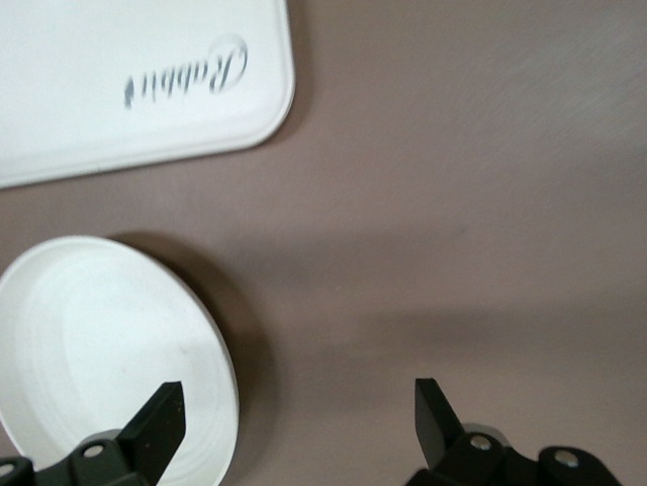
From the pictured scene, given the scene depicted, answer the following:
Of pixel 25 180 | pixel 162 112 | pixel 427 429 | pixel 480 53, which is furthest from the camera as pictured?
pixel 25 180

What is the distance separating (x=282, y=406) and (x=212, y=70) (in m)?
0.210

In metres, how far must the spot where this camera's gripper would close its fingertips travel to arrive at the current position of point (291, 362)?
0.084

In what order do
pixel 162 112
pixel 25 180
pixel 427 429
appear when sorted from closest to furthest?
pixel 427 429 < pixel 162 112 < pixel 25 180

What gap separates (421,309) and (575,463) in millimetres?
128

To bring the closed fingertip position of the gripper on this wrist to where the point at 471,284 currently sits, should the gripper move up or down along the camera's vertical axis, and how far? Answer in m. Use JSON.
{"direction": "up", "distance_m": 0.039}

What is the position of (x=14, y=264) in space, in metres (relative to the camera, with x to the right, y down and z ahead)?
(-0.202, 0.013, 0.251)

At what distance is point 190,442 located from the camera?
10.43 inches

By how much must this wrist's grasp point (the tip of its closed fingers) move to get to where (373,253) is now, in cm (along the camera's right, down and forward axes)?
(3.8, -5.5, 5.7)

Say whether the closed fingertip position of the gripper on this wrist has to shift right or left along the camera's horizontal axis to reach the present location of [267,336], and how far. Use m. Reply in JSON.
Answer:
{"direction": "left", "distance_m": 0.026}

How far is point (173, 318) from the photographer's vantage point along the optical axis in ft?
0.842

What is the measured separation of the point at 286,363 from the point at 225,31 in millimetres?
199

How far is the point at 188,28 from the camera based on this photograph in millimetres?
224

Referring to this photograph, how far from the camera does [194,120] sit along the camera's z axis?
0.762ft

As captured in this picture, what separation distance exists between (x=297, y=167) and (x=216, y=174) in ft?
0.170

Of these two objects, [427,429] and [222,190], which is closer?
[427,429]

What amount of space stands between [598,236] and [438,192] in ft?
0.263

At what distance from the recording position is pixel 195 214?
0.806ft

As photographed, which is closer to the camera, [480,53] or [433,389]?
[433,389]

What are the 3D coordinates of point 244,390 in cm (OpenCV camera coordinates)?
(-5.4, 9.6, 25.8)

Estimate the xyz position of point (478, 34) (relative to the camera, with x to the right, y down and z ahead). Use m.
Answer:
(0.075, -0.103, 0.190)

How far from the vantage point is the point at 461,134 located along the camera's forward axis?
0.655 ft

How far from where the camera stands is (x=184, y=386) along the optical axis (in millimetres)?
264

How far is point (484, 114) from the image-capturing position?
0.195 m

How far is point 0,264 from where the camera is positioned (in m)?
0.292

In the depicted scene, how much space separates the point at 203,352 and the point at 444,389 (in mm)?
151
